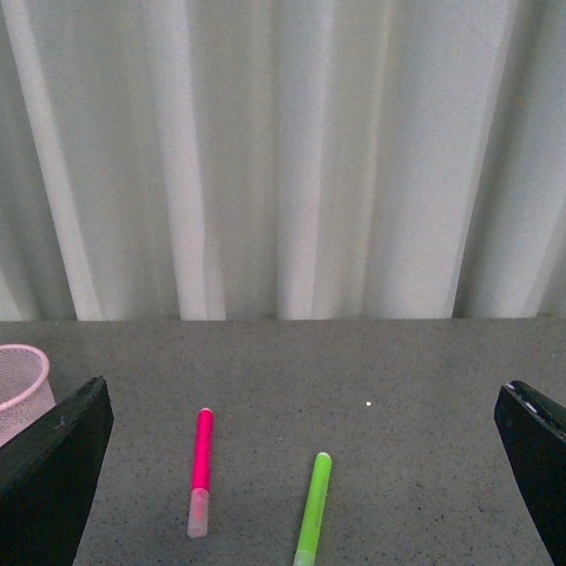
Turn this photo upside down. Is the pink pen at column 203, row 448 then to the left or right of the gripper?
right
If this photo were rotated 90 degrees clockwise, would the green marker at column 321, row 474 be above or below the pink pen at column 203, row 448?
below
